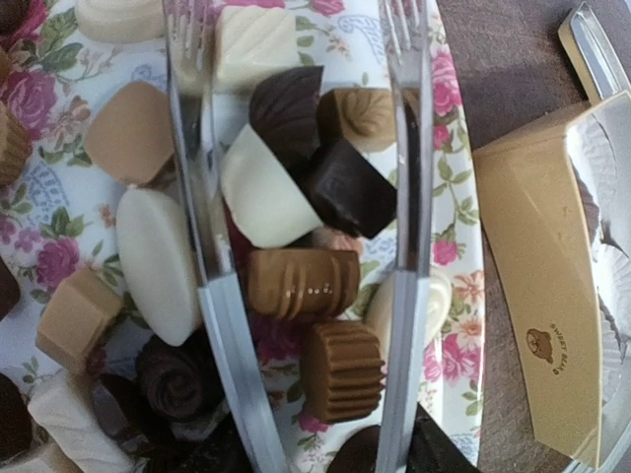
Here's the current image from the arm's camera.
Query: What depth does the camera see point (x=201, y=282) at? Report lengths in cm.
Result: Around 6.8 centimeters.
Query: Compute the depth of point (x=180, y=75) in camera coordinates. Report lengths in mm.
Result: I'd estimate 69 millimeters.
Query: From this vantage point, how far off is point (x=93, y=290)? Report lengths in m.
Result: Roughly 0.070 meters.
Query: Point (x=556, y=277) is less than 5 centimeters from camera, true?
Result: no
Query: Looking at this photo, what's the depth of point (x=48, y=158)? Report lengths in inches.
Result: Somewhere near 3.0 inches.
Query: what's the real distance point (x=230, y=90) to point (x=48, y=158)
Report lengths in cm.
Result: Straight line: 6.2 centimeters.
